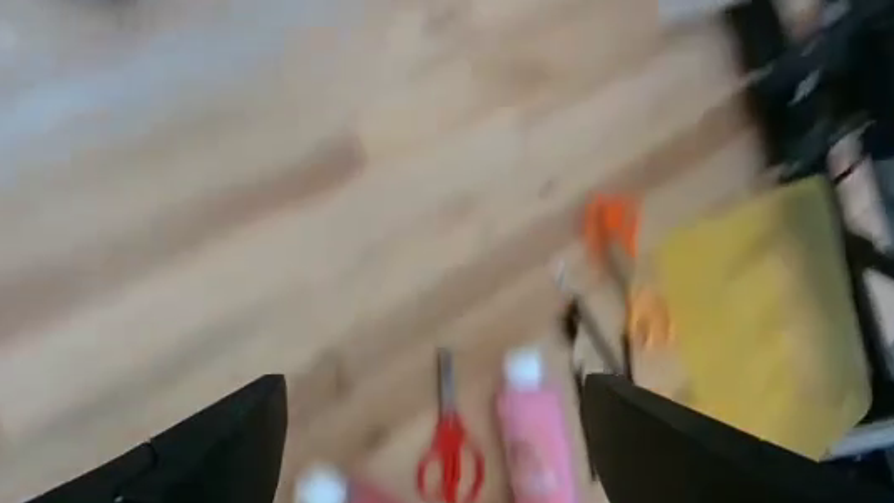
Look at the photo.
Q: which direction should the robot hand go, and how much, to face the white cap at pixel (321, 487) straight on
A: You'd go 5.6cm to the left and 16.4cm down.
Q: depth of the white cap at pixel (321, 487)
A: Approximately 33.4cm.
